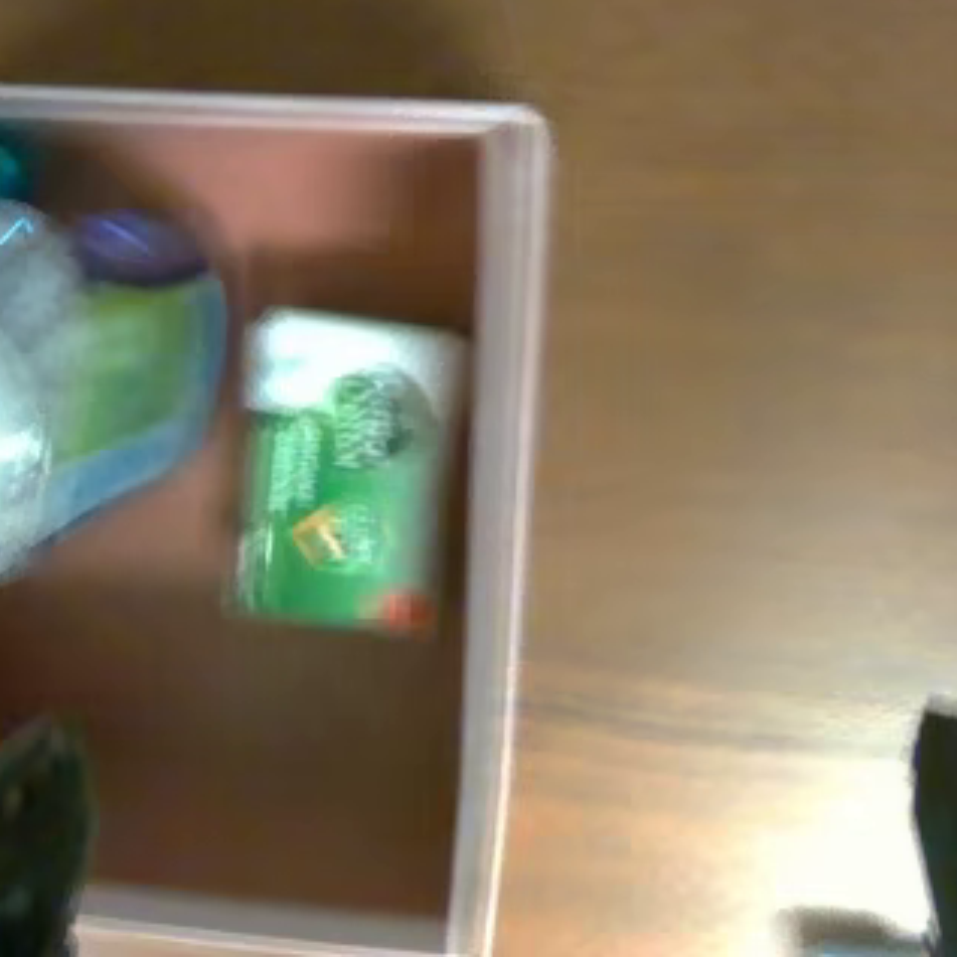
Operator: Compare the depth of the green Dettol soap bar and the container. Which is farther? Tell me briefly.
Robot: Probably the container.
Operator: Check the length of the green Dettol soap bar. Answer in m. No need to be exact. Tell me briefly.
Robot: Roughly 0.08 metres.
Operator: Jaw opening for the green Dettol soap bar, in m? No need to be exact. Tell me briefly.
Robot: Around 0.05 metres, I'd say.
